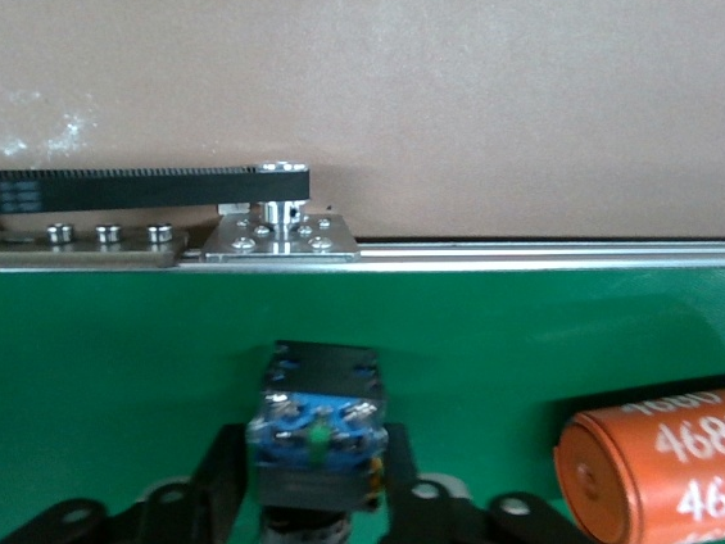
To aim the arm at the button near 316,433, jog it 0.3 cm to the right and 2.0 cm up.
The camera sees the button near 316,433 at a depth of 13.1 cm.
